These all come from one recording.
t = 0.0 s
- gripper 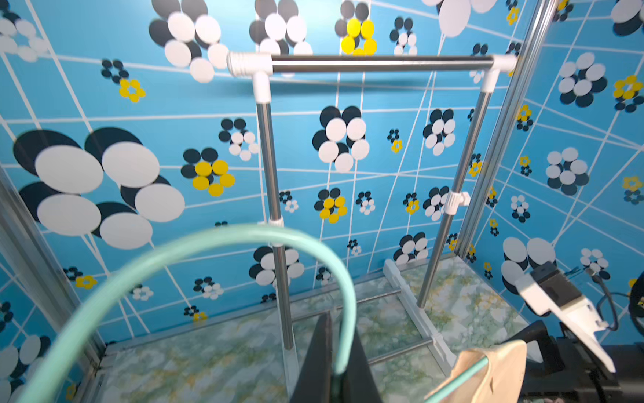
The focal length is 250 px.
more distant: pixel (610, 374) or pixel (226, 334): pixel (226, 334)
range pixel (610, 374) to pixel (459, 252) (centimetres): 84.3
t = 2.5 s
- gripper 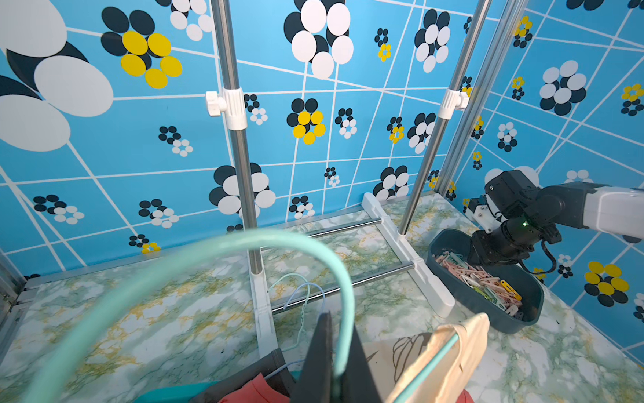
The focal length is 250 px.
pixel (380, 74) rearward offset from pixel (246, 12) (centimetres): 16.9
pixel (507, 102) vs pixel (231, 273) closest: pixel (231, 273)
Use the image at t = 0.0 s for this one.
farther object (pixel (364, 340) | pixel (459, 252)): pixel (459, 252)
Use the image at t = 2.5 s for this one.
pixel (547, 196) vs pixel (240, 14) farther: pixel (240, 14)
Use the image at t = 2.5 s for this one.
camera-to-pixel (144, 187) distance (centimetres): 55.2
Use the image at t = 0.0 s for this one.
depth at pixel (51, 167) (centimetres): 46.7
